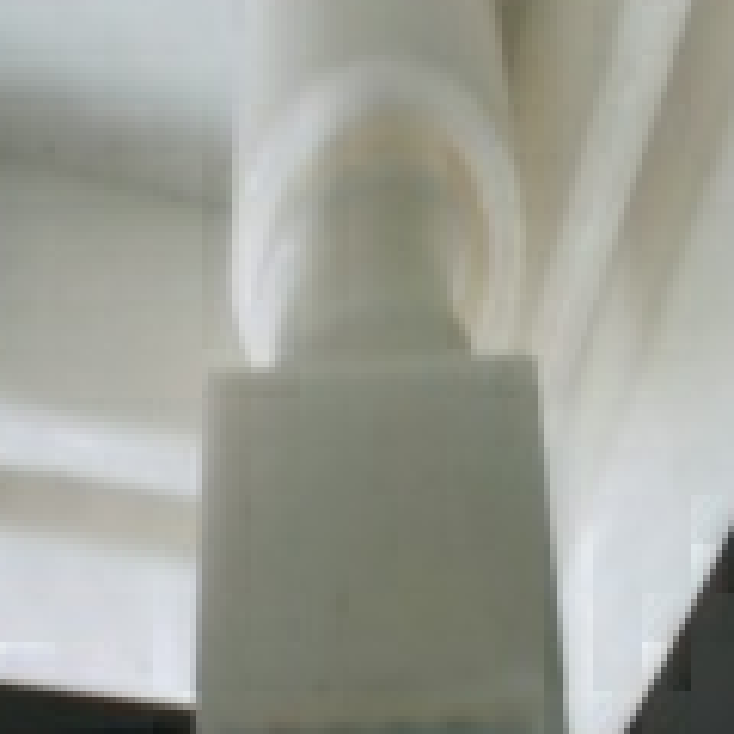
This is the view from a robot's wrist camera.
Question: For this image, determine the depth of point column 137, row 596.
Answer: Its depth is about 130 mm.

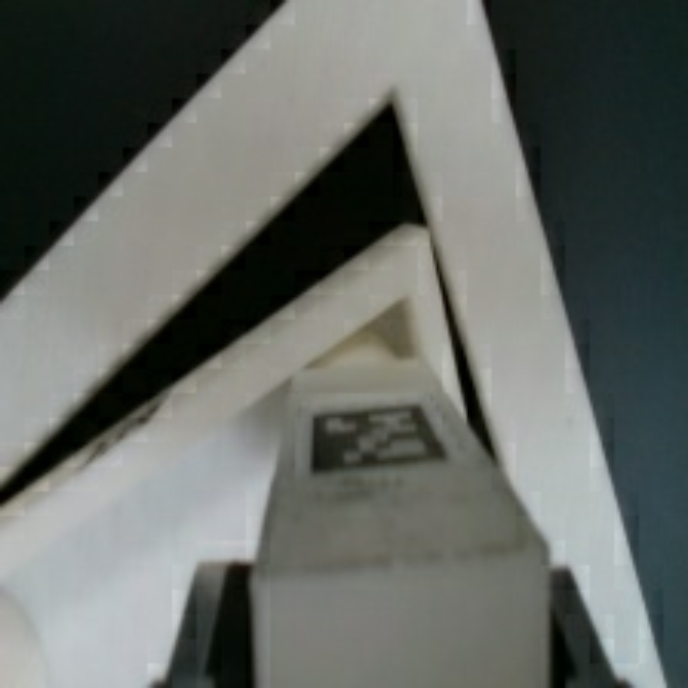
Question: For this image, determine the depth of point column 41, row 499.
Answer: Its depth is about 120 mm.

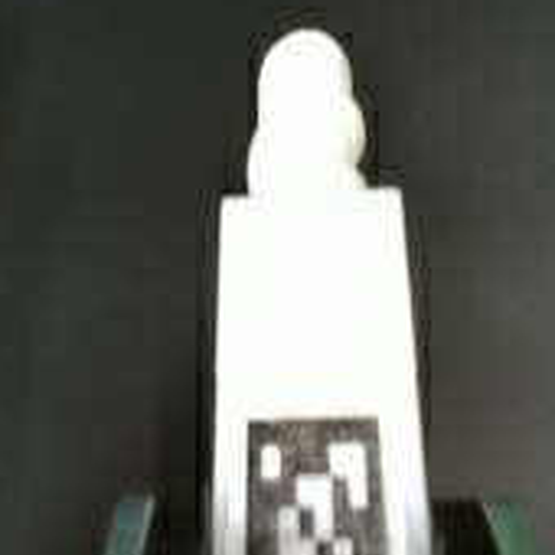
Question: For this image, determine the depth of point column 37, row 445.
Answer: Its depth is about 106 mm.

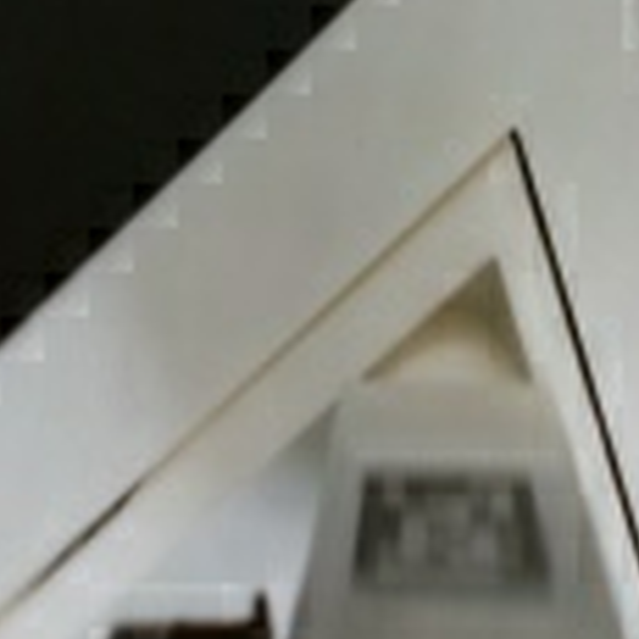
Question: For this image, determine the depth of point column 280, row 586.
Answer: Its depth is about 159 mm.

